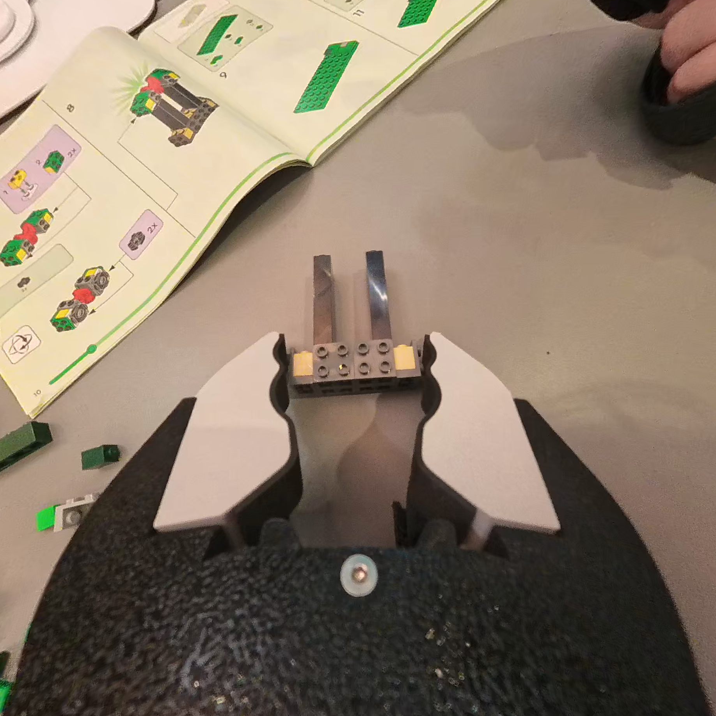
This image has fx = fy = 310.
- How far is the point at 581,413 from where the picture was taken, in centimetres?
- Roughly 13.4 cm.
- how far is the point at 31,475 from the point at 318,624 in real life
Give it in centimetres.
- Roughly 17.2 cm.
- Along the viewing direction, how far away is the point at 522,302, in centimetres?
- Roughly 14.9 cm.
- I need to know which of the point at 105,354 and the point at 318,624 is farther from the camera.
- The point at 105,354.
